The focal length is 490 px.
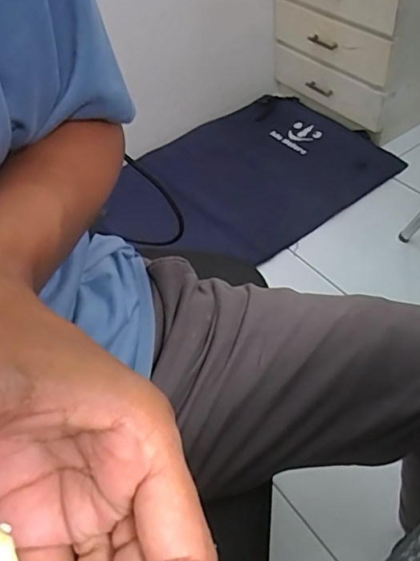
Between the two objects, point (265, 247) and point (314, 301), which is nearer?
point (314, 301)

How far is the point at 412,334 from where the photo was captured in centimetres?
44.0

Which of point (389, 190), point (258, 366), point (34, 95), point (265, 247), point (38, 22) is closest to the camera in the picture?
point (38, 22)

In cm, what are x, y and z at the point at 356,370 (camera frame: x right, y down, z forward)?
(12.9, 7.9, 42.6)

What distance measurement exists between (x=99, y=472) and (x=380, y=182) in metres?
1.425

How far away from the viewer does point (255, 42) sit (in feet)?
4.257

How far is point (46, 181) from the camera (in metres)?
0.254

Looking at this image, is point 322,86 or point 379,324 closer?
point 379,324

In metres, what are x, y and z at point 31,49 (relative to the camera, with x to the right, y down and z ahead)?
(-0.078, -0.102, 0.220)

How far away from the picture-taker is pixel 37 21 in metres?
0.217

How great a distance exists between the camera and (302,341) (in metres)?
0.438

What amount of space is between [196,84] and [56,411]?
4.851 ft

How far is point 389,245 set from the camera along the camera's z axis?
127.4 centimetres

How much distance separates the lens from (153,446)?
140 mm

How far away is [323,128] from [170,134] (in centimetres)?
49.8

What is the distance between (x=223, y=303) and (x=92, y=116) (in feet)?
0.715

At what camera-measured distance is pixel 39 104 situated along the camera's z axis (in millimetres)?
249

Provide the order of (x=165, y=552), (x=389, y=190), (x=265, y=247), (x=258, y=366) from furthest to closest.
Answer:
(x=389, y=190) → (x=265, y=247) → (x=258, y=366) → (x=165, y=552)

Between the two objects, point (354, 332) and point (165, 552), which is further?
point (354, 332)

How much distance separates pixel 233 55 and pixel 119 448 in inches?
54.93

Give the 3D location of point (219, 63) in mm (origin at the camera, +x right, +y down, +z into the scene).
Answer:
(29, -621, 1397)

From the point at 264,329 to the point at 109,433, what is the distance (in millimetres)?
311

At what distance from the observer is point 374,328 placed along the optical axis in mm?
440
